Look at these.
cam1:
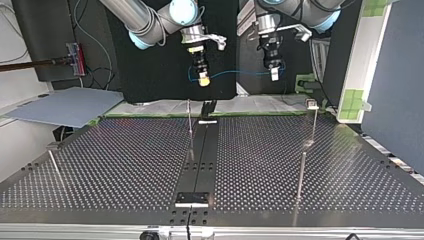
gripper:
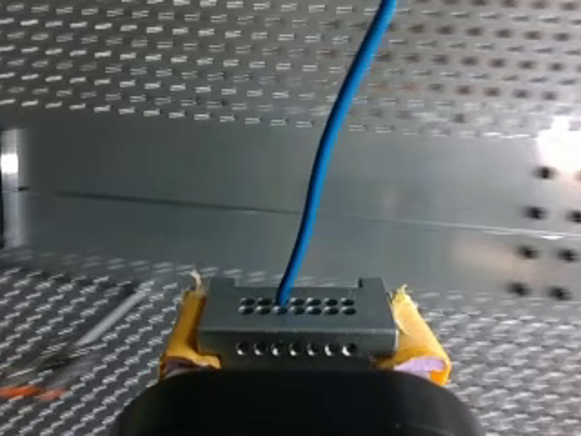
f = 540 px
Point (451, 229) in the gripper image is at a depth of 16.6 inches.
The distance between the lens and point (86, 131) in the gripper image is 17.2 inches.
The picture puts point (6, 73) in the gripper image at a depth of 17.1 inches.
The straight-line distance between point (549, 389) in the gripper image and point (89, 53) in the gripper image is 17.6 inches.
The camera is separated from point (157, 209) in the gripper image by 17.5 inches.
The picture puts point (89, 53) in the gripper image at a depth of 16.7 inches.
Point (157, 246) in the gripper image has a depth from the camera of 17.7 inches.
